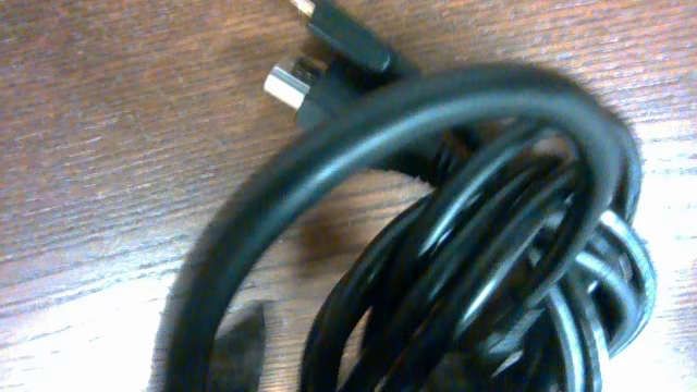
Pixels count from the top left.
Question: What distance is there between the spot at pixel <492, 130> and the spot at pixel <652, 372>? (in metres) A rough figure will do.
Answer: My estimate is 0.11 m.

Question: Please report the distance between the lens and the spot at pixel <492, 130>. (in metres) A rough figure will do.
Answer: 0.09 m or so.

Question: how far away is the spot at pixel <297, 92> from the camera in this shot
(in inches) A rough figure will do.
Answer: Roughly 3 in.

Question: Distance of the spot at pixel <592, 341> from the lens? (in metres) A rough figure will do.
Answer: The depth is 0.09 m.

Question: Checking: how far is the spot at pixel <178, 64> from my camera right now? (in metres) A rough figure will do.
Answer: It's about 0.09 m away.

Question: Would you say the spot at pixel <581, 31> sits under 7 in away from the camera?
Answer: yes

